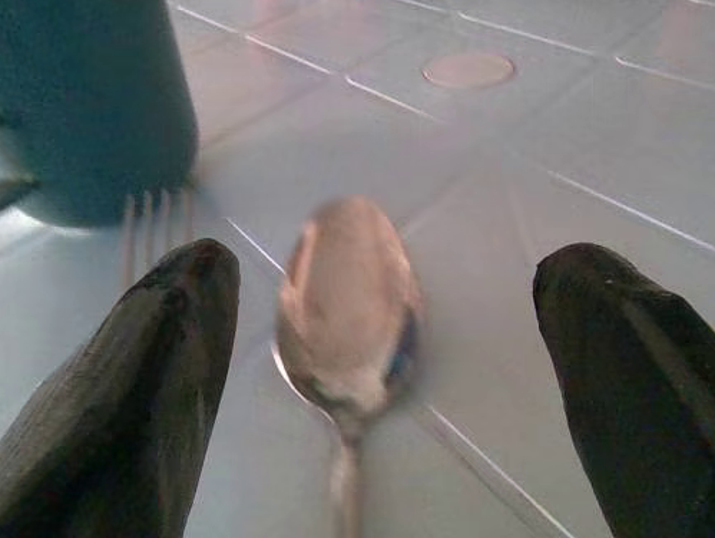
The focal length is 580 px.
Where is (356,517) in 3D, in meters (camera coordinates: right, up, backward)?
(-0.001, -0.047, -0.114)

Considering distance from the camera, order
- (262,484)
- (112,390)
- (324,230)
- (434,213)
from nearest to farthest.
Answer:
1. (112,390)
2. (262,484)
3. (324,230)
4. (434,213)

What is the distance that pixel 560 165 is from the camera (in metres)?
0.204

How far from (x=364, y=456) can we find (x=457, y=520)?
22mm

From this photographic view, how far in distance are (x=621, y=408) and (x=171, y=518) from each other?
0.191 feet

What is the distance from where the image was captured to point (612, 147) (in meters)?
0.212

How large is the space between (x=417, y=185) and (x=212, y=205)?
0.237 feet

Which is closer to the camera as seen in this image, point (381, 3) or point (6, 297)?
point (6, 297)

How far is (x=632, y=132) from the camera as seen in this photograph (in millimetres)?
219

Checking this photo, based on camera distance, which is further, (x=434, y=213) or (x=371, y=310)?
(x=434, y=213)

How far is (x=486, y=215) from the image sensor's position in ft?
0.610

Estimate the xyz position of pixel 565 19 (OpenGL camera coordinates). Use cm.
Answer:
(11.6, 13.9, -31.6)

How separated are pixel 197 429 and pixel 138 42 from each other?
0.139 metres

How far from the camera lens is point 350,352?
13.1 centimetres

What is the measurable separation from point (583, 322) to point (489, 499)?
48 mm

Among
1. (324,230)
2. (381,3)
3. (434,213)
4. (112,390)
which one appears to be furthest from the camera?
(381,3)

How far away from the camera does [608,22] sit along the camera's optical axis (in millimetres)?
307

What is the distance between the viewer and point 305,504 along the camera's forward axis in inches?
4.58

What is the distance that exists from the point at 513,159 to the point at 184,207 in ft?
0.393

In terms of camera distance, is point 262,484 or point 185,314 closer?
point 185,314

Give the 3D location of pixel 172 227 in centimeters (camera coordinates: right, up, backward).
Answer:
(-6.2, 1.4, -19.0)

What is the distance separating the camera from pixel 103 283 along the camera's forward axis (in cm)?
17.2

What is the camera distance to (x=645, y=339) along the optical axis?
72 mm
